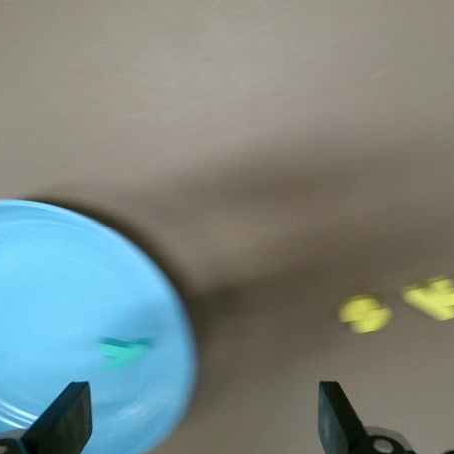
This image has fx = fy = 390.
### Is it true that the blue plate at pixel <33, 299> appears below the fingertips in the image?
no

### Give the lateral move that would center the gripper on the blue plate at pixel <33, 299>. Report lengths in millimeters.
121 to the left

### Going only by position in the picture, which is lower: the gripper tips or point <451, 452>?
point <451, 452>

